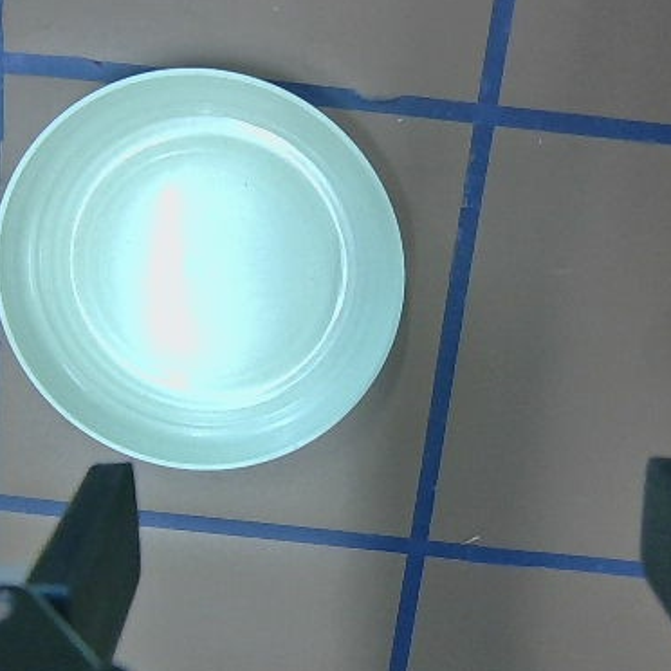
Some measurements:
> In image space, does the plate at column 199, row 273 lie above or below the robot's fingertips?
Above.
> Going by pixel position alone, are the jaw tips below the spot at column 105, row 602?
No.
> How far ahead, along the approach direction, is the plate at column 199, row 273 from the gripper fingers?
26.4 cm.
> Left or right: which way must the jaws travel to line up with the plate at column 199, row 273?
Left.
